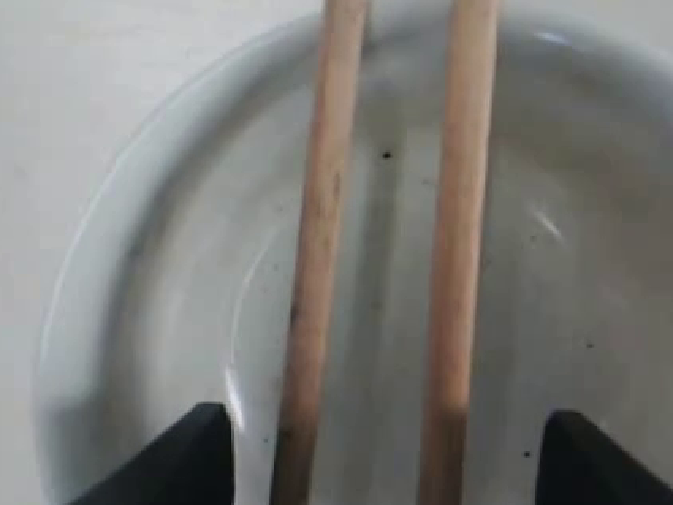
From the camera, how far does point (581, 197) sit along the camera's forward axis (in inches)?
6.39

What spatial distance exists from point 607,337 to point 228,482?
9.1 cm

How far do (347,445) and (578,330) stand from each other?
0.057 metres

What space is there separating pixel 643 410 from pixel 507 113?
67 mm

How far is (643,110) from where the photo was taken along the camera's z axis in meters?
0.134

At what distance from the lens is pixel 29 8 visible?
0.171 meters

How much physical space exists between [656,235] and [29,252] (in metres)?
0.133

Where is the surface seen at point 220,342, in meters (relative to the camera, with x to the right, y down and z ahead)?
(-0.025, 0.019, 0.167)

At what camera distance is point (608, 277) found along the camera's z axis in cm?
16.5

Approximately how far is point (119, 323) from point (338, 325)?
0.053 m

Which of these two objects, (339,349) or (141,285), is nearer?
(141,285)

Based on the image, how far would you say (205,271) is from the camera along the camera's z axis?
156 millimetres

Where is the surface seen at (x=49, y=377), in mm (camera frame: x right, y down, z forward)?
(-44, 19, 122)

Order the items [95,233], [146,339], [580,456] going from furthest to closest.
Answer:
[146,339] > [95,233] > [580,456]

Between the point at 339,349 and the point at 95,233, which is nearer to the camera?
the point at 95,233

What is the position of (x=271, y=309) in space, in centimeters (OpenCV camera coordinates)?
(-1.4, 1.2, 16.8)

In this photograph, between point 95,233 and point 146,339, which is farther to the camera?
point 146,339

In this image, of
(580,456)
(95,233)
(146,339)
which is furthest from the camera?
(146,339)

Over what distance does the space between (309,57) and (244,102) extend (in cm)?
1.4

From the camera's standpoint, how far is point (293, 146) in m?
0.150

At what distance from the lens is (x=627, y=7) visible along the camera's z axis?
169 millimetres

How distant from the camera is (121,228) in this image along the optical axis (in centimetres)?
12.5

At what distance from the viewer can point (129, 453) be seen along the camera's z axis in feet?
0.450
